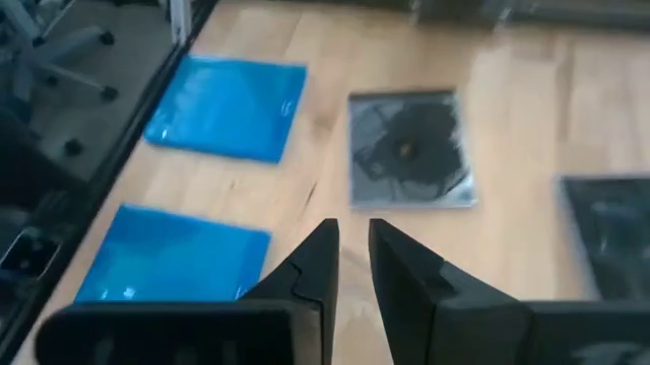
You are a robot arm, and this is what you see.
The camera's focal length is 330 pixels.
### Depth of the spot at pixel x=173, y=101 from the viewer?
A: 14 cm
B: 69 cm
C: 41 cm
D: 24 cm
C

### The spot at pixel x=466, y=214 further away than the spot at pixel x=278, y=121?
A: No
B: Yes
A

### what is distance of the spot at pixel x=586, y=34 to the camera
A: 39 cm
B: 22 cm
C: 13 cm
A

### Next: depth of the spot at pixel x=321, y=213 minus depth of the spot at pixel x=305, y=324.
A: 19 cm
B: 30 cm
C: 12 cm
B

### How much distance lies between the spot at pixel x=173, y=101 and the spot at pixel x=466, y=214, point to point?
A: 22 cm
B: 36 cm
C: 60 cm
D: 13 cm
B

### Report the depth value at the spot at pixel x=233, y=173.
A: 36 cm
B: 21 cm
A

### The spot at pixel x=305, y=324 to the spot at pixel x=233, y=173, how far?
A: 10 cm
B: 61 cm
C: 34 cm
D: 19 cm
C

